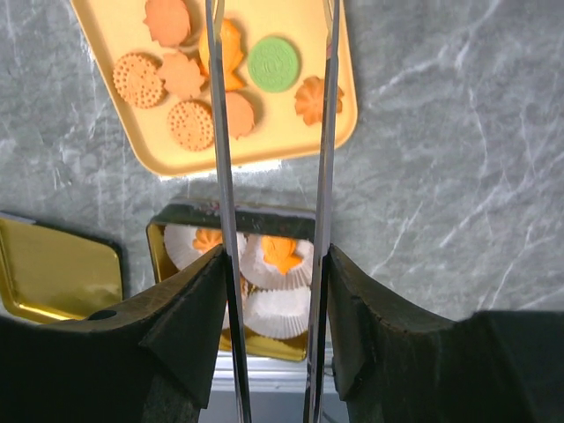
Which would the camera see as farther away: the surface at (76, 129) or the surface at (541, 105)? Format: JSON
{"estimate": "surface at (76, 129)"}

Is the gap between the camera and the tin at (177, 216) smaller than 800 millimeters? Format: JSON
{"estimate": true}

